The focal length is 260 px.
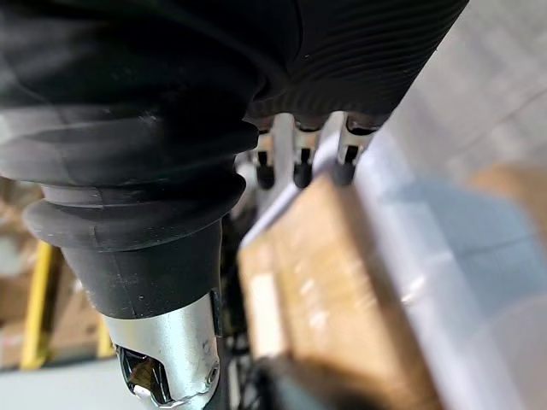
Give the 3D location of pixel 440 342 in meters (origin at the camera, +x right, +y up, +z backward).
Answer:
(0.115, -0.085, -0.170)

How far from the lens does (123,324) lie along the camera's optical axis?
0.227 ft

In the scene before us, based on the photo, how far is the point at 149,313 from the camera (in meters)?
0.070

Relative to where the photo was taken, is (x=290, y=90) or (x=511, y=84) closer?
(x=290, y=90)

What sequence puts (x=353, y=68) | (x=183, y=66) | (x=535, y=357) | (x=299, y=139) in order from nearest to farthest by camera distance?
(x=183, y=66), (x=353, y=68), (x=299, y=139), (x=535, y=357)

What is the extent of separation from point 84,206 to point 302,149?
120mm

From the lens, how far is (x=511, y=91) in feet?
1.650

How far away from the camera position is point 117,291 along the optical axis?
0.064m

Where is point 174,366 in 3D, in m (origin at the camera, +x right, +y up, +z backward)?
(-0.028, -0.046, -0.079)

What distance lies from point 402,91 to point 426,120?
711mm

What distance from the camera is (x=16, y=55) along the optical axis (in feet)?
0.116

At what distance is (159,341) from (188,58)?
0.072m

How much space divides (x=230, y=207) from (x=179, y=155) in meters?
0.022

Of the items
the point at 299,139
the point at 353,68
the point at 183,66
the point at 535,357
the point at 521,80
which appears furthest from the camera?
the point at 521,80

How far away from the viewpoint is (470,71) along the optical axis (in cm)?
57.1

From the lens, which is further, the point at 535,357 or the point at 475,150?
the point at 475,150

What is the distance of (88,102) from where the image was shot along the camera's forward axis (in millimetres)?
41

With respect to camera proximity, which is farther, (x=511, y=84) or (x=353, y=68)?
(x=511, y=84)

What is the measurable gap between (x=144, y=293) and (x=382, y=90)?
0.092m

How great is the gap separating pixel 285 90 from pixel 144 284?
0.066 meters

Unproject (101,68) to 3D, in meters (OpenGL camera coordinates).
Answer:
(-0.025, 0.022, -0.038)

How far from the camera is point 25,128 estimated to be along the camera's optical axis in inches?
1.70

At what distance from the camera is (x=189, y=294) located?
0.073m
